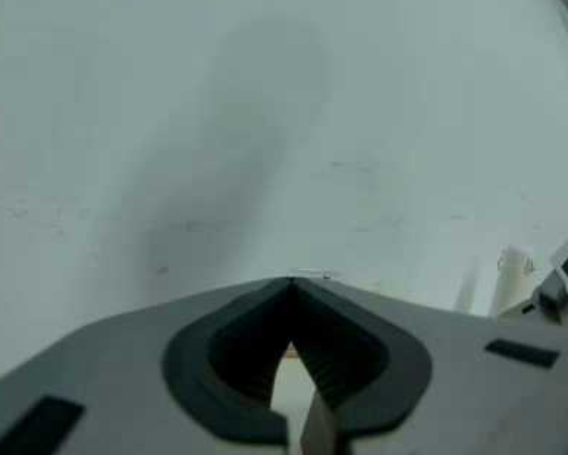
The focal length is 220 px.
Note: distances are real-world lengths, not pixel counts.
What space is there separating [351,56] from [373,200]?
0.254m

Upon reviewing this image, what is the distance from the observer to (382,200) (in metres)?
0.351

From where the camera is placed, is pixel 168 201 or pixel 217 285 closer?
pixel 168 201

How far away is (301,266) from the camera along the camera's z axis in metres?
0.359

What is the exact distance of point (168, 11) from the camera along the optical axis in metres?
0.240

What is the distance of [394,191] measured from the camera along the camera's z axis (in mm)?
351

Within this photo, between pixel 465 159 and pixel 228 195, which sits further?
pixel 465 159

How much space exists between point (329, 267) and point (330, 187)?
13.1cm

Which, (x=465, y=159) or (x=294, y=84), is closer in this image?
(x=294, y=84)

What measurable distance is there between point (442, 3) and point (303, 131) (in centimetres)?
50.0

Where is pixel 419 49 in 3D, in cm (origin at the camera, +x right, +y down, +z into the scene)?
(27.2, -33.6, 29.9)

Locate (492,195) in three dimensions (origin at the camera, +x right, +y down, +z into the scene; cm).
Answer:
(45.8, -4.3, 37.8)

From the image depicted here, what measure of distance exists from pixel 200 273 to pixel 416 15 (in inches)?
25.67

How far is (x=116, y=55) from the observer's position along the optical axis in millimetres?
249

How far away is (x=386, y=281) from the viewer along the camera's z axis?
1.249 ft

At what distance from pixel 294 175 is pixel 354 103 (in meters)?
0.159

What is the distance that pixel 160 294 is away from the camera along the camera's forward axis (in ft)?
1.124

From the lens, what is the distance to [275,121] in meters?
0.308

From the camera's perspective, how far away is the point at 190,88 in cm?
28.1

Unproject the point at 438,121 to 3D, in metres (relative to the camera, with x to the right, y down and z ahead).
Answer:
(0.296, -0.188, 0.333)

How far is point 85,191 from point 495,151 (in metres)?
0.813
